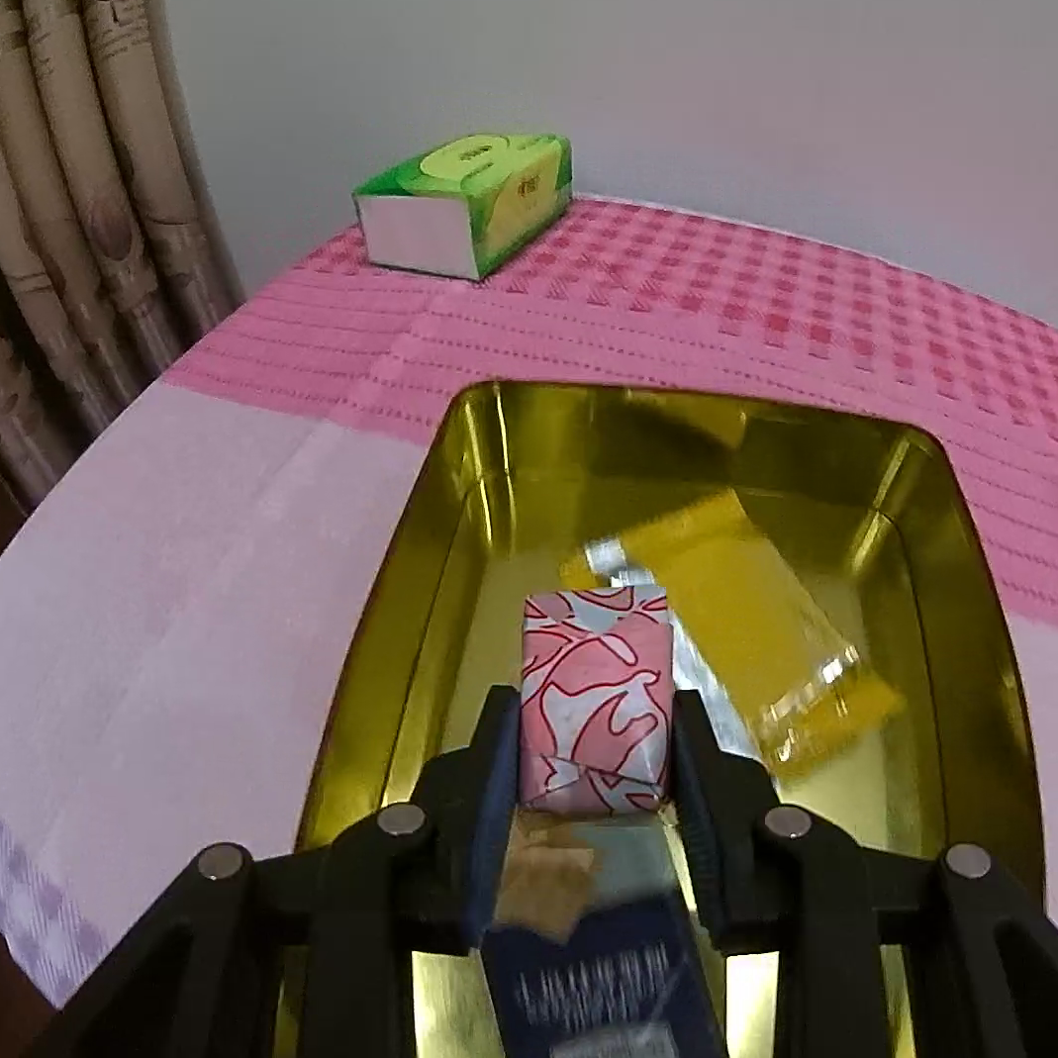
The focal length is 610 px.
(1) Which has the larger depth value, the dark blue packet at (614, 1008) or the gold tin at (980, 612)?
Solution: the gold tin
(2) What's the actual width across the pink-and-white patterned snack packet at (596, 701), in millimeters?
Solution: 28 mm
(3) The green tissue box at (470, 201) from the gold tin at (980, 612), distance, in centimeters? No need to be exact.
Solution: 32 cm
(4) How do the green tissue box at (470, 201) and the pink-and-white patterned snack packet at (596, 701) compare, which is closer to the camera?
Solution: the pink-and-white patterned snack packet
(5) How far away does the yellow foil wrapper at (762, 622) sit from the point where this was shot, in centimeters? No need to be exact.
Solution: 18 cm
